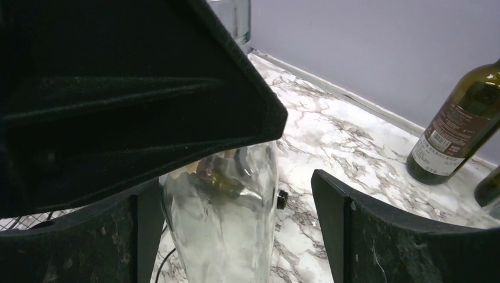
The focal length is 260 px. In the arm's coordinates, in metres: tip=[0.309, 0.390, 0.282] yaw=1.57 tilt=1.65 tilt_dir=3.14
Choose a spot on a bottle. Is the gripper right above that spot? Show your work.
Bottle: pixel (464, 124)
Going straight down, the gripper lands: below the image
Gap right in the image ≈ 0.297 m
Gap up in the image ≈ 0.169 m
Image right, in the arm's axes = (cos(yaw), sin(yaw)) = (cos(1.57), sin(1.57)) = (0.001, 1.000)
Image up, in the arm's axes = (-sin(yaw), cos(yaw)) = (-1.000, 0.001)
Move = gap right × image right + gap up × image up = 0.297 × (0.001, 1.000) + 0.169 × (-1.000, 0.001) = (-0.169, 0.297) m
New position = tip + move = (0.309, 0.390) + (-0.169, 0.297) = (0.140, 0.687) m
Distance to move = √((-0.169)² + 0.297²) = 0.342 m
Lined up (within 0.02 m)? 0.342 ≥ 0.02, so no
